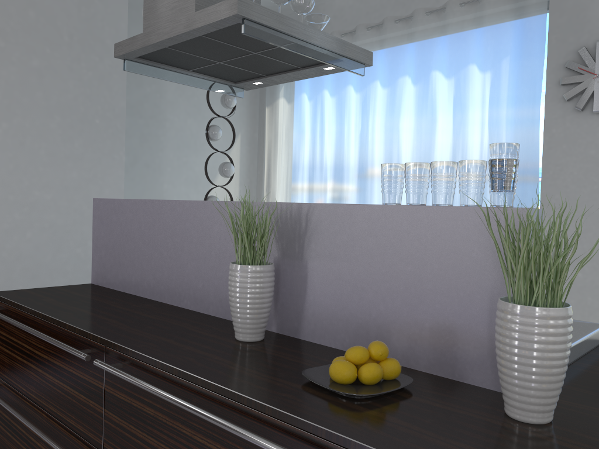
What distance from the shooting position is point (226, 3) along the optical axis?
206 centimetres

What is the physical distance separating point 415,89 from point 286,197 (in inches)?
73.9

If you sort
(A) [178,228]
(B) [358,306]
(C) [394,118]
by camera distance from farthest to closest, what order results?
1. (C) [394,118]
2. (A) [178,228]
3. (B) [358,306]

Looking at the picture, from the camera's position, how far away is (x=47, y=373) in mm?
1928

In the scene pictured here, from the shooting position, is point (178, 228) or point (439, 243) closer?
point (439, 243)

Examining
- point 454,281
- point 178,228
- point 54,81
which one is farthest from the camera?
point 54,81

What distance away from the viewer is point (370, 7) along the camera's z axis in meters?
5.17

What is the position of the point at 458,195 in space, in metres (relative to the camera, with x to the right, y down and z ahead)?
(1.37, -0.25, 4.46)

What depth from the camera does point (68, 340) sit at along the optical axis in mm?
1807

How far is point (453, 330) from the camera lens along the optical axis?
1.33 meters

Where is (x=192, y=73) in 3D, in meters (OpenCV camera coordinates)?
(-0.61, -0.86, 2.95)

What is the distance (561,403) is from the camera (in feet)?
3.91

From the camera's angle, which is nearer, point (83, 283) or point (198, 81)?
point (198, 81)

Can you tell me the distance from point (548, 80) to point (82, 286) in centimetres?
351

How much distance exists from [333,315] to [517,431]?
26.7 inches

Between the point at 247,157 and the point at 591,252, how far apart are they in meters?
5.38

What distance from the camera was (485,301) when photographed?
1278mm

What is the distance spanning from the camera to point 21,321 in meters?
2.11

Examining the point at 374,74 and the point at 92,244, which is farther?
the point at 374,74

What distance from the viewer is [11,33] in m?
3.48

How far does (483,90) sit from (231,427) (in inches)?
153

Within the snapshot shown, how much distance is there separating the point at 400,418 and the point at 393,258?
1.62ft

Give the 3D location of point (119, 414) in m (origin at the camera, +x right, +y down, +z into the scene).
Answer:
(-0.54, 0.57, 1.56)
